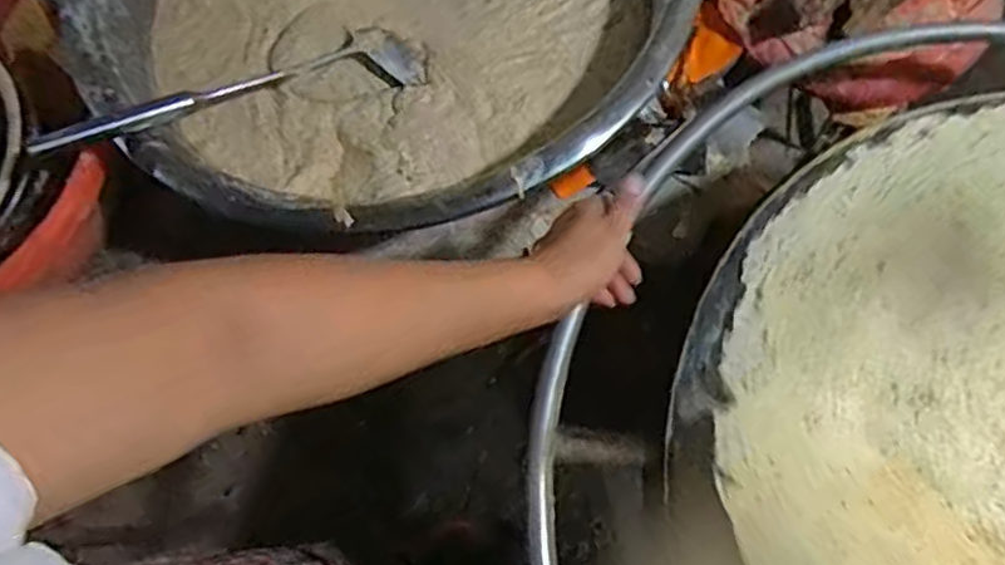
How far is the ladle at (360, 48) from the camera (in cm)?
70.9
